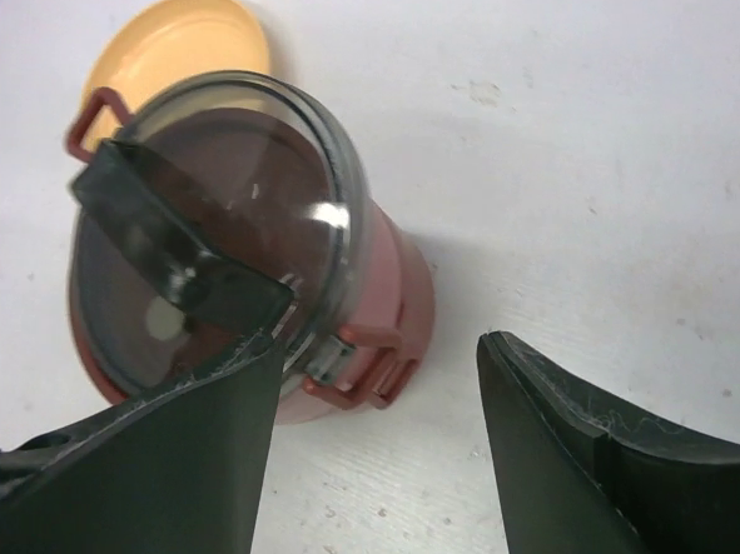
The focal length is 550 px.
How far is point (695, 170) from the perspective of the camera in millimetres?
330

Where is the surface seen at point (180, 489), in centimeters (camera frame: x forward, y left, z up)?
(8.1, 2.8, -3.1)

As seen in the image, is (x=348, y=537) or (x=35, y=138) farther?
(x=35, y=138)

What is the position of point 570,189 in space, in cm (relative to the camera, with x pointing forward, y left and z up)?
(35.5, -13.3, 5.8)

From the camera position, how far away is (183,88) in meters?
0.235

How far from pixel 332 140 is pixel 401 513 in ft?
0.837

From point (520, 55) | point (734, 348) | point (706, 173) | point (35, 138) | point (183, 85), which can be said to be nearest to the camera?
point (183, 85)

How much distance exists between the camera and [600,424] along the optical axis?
8.1cm

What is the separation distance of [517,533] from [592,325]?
0.820 ft

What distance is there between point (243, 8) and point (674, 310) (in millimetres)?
404

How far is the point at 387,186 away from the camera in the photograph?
1.327 ft

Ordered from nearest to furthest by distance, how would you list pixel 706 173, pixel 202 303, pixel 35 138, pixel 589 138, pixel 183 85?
1. pixel 202 303
2. pixel 183 85
3. pixel 706 173
4. pixel 589 138
5. pixel 35 138

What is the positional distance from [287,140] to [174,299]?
0.077 m

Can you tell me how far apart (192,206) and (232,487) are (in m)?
0.139

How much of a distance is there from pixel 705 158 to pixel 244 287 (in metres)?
0.298

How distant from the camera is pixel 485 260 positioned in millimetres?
366

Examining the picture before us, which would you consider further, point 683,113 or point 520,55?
point 520,55

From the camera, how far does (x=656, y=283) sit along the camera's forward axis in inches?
12.80

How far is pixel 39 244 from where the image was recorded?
0.524 meters

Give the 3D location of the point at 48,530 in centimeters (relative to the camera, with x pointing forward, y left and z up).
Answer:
(5.4, 3.1, -2.5)

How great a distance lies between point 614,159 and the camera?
0.349 metres

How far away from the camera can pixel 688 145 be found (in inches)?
13.15

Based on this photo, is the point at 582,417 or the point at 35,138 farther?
the point at 35,138
